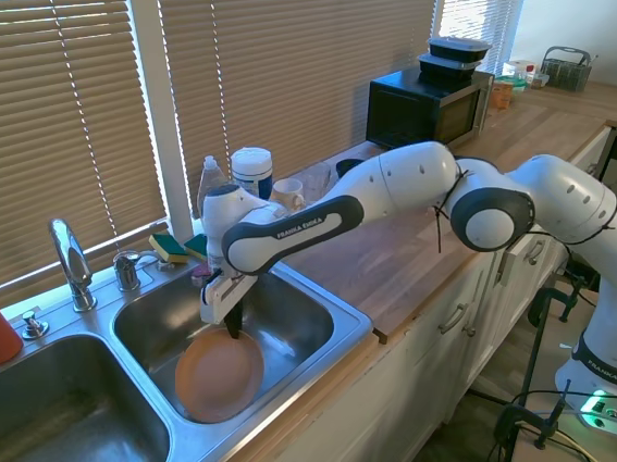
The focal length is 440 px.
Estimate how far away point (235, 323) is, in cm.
95.3
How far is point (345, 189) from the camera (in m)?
0.734
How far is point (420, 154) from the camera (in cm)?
71.6
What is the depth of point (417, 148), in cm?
72.7
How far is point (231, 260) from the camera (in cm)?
76.9
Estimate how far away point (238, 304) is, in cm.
95.9
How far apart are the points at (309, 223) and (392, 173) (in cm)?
16.0
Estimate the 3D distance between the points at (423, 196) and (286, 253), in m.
0.250
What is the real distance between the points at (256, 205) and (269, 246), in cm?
12.3
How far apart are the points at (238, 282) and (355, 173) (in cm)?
36.2
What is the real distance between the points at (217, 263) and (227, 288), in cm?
6.0
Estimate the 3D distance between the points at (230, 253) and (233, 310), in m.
0.224
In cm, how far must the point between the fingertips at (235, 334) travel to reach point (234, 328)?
2.9
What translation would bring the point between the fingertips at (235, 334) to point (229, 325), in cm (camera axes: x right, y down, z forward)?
-1.2, -2.5, -2.0
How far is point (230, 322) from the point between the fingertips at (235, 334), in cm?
4.5
